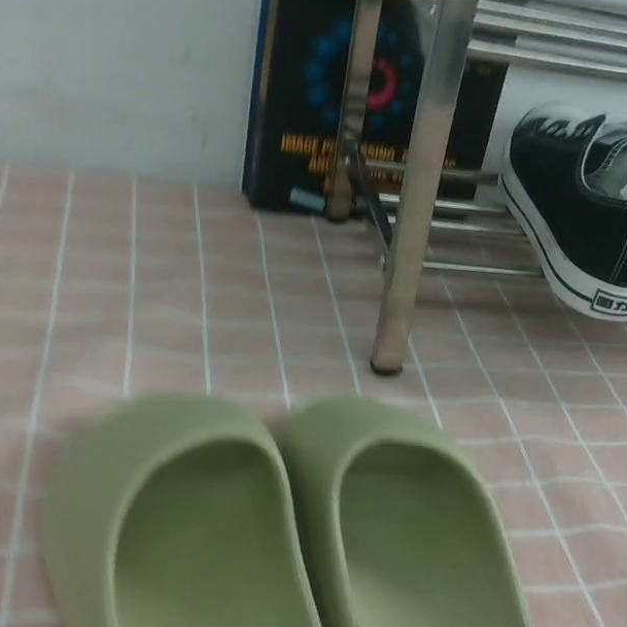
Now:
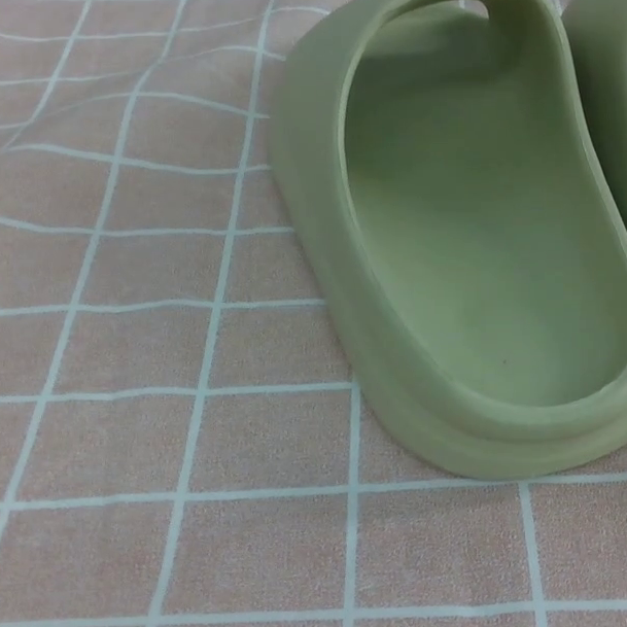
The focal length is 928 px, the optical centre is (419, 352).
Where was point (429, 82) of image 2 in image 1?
[182, 477]
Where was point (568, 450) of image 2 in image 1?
out of view
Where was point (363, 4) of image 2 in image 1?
[137, 449]
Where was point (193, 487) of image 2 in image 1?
out of view
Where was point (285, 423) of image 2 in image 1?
out of view
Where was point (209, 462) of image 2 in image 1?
out of view
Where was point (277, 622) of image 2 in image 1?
out of view
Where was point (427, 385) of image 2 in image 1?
out of view
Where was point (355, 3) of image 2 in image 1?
[129, 441]
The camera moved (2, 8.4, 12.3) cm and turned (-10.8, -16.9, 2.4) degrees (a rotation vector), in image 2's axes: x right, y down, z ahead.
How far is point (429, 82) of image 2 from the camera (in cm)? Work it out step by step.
Same point in image 1: (182, 477)
Lens distortion: small
Without the rotation = (182, 477) rotated by (10.8, 16.9, -2.4) degrees = (464, 303)
Disparity in y = 303 - 82 = 221 px
Pixels from centre = 303 - 352 = -49 px
Depth = (focal length * move down - pixels from centre * move ahead) / disparity = (928 * 8.4 - (-49) * 12.3) / 221 = (7795.2 - (-602.7)) / 221 = 8397.9 / 221 = 38.0 cm
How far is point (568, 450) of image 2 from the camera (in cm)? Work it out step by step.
Same point in image 1: out of view, so can't triangulate
Estimated depth ≈ 25.5 cm
